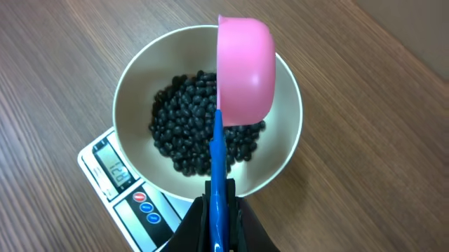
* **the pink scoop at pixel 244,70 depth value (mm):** 131
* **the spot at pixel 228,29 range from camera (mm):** 137
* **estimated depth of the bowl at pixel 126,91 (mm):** 213
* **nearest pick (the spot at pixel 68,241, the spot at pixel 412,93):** spot at pixel 68,241
